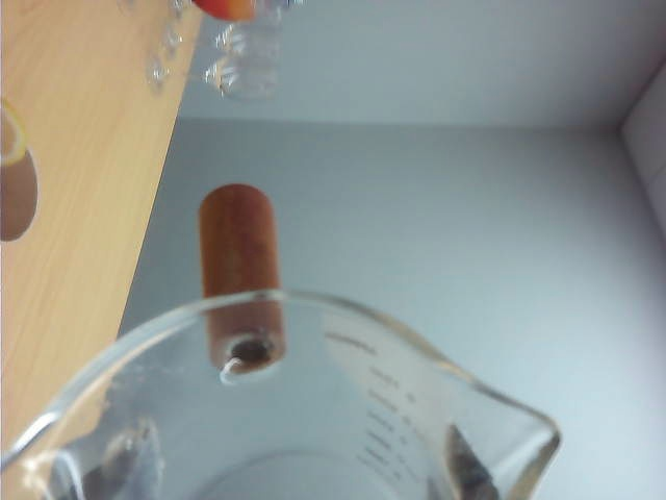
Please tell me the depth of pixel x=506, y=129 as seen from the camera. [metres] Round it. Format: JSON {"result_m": 2.4}
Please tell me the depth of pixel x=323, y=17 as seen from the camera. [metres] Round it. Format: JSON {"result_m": 2.0}
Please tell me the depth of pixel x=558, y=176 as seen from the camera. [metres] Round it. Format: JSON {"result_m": 2.2}
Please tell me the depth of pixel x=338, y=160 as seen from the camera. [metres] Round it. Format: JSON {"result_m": 2.3}
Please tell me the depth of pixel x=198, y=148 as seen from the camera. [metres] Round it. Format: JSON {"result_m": 2.3}
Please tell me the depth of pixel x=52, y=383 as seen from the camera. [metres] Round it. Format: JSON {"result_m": 0.5}
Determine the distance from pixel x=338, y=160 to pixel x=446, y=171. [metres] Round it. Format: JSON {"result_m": 0.5}
